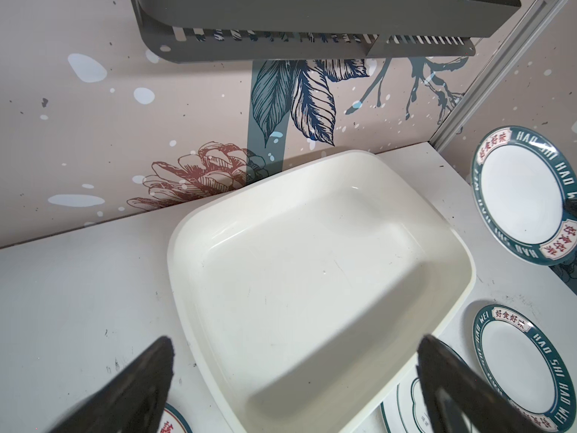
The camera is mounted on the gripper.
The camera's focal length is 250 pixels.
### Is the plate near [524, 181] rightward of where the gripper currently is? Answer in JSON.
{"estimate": true}

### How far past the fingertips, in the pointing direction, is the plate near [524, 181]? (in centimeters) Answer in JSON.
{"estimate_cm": 26.4}

